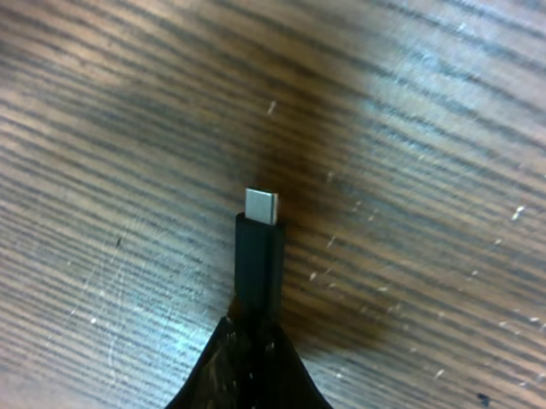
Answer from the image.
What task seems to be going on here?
The gripper seems to be holding a cable connector, perhaps to move it or plug it in.

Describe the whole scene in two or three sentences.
A dark gripper at the bottom of the view holds a slim black connector with a silver metal tip. Behind it is a brown wood-grain surface with dark stripes, scattered pale specks and a bluish glare. A soft shadow falls on the surface around the connector.

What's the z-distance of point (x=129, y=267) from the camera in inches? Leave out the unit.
3.8

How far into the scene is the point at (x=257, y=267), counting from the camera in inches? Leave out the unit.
3.4

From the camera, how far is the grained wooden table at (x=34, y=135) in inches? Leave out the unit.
3.5

